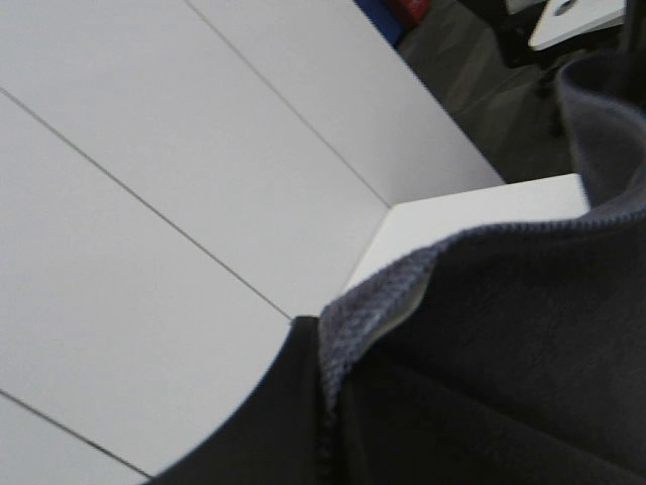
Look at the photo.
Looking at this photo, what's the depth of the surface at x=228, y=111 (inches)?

About 44 in

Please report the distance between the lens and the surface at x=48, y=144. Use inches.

About 34 in

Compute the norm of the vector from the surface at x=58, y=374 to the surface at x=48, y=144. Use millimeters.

About 389 mm

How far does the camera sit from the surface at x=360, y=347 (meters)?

About 0.09 m

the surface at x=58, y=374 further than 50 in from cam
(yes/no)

No

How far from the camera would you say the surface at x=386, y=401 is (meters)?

About 0.08 m

